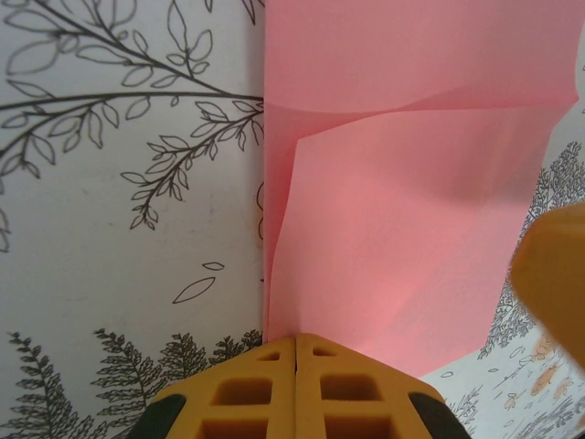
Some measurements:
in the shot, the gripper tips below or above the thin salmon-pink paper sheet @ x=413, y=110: below
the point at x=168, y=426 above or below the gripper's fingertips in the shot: below
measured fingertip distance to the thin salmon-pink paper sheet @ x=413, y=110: 7 cm
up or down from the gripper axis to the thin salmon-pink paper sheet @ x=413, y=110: up
